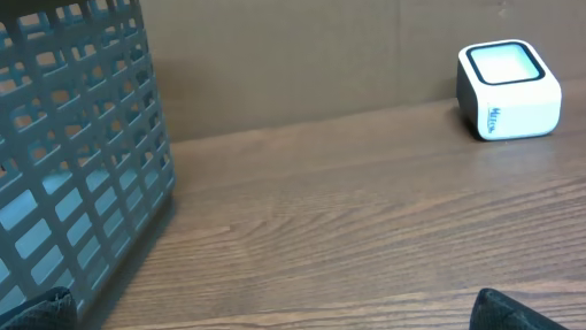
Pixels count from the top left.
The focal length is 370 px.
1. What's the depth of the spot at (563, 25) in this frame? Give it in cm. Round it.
roughly 58 centimeters
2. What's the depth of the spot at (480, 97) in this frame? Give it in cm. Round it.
roughly 46 centimeters
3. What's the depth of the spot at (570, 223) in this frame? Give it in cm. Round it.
roughly 34 centimeters
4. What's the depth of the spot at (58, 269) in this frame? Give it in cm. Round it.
roughly 24 centimeters
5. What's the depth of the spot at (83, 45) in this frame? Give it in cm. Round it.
roughly 27 centimeters
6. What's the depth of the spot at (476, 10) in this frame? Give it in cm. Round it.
roughly 56 centimeters
